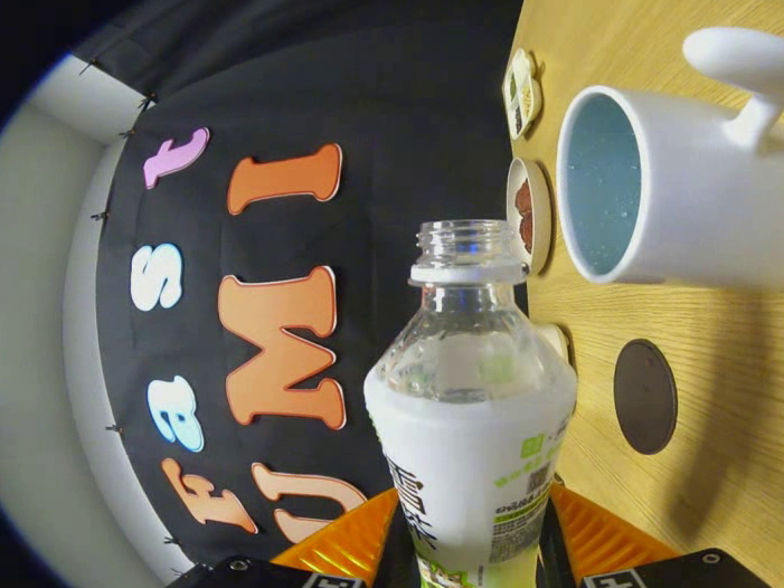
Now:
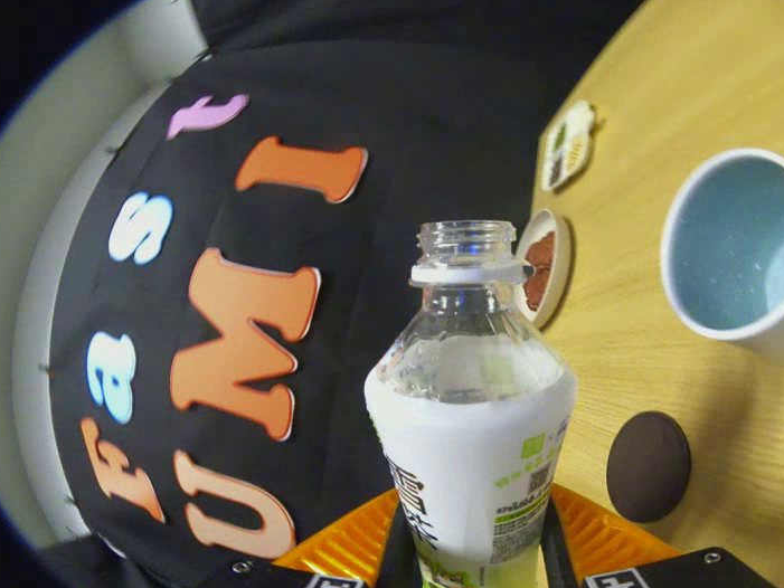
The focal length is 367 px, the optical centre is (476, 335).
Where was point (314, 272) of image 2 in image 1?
[326, 269]
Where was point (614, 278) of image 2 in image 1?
hidden
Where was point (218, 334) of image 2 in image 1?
[258, 349]
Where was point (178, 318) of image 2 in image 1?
[219, 345]
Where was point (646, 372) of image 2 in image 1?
[628, 300]
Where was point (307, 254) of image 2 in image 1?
[314, 254]
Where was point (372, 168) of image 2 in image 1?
[349, 159]
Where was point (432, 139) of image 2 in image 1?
[394, 118]
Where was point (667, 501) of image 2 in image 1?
[663, 431]
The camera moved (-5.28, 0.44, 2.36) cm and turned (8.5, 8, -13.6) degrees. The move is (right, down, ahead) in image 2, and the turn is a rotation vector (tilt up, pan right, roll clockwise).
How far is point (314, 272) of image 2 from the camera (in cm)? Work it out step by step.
Match in image 1: (326, 269)
Lens distortion: too large to triangulate
Estimated depth ≈ 56.0 cm
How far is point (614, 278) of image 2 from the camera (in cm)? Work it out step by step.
Match in image 1: hidden, so can't triangulate
Estimated depth ≈ 34.2 cm
